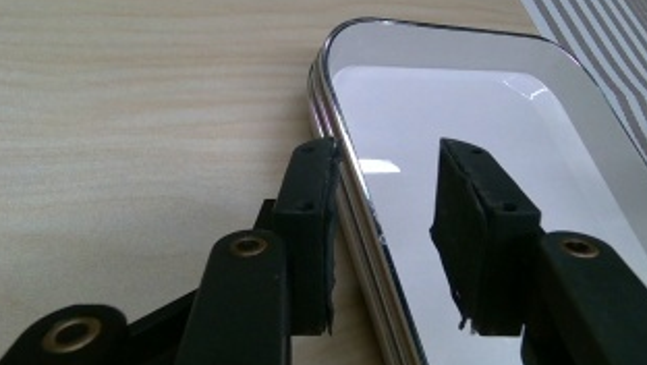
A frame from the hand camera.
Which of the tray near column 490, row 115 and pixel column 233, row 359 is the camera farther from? Probably the tray near column 490, row 115.
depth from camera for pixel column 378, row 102 Pixel column 378, row 102 sits about 18.3 centimeters away.
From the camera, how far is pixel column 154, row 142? Pixel column 154, row 142 sits about 14.5 centimeters away.
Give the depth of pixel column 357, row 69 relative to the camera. About 18.3 centimeters from the camera.
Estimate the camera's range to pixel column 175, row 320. Somewhere near 7.0 centimeters.
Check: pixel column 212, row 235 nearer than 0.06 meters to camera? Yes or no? No.
